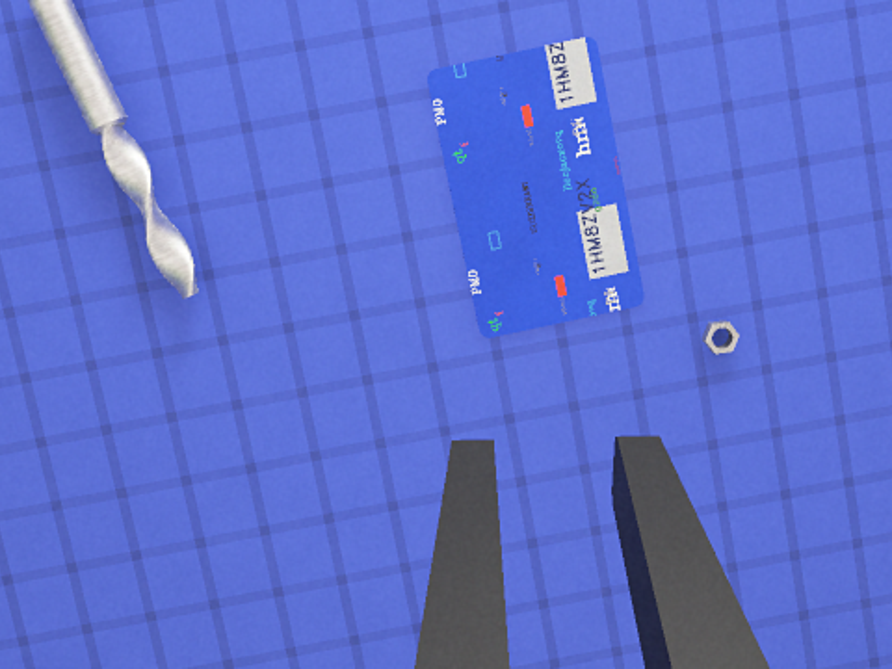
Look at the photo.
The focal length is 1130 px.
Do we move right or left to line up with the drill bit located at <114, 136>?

Left

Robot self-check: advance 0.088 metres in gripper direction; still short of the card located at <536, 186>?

Yes

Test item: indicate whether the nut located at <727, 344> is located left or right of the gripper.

Right

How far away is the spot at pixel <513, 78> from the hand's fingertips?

0.219 metres

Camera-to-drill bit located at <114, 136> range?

0.341 metres

